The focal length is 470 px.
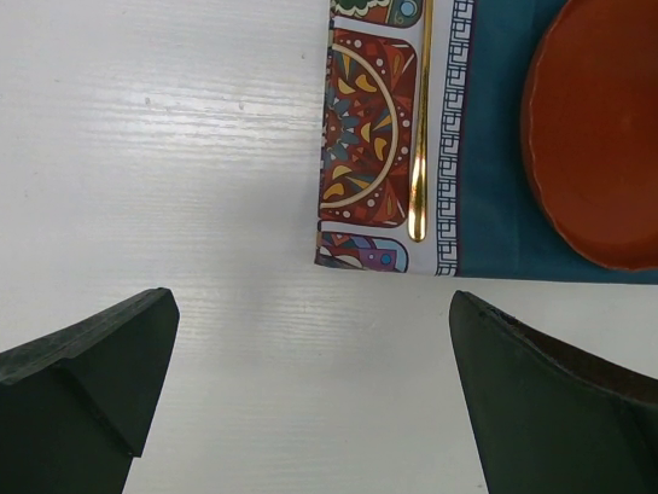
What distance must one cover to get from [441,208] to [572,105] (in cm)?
10.3

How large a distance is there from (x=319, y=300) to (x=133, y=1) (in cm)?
19.8

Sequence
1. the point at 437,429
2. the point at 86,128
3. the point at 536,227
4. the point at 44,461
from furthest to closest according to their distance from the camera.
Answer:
the point at 437,429 > the point at 536,227 > the point at 86,128 > the point at 44,461

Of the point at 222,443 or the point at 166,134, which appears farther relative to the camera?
the point at 222,443

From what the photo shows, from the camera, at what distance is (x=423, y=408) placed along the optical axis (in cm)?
31.2

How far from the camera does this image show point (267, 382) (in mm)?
297

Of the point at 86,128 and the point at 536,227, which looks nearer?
the point at 86,128

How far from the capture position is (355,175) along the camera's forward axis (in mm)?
272

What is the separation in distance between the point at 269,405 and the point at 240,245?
10.4 cm

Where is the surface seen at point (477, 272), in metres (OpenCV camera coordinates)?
(0.089, 0.015, 0.283)

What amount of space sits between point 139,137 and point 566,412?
25.4cm

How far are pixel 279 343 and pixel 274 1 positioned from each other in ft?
0.654

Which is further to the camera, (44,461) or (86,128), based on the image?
(86,128)

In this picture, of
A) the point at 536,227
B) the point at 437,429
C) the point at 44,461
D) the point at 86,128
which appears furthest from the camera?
the point at 437,429

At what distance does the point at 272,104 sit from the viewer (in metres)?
0.270

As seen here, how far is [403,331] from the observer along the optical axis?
30.2cm

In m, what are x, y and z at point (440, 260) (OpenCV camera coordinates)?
(0.065, 0.008, 0.277)

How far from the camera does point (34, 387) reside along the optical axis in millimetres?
80

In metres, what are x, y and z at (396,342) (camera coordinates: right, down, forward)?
(0.043, 0.061, 0.302)

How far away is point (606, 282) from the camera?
299 millimetres

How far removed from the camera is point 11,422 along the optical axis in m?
0.075

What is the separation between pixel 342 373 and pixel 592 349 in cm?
17.2

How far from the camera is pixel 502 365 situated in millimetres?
106
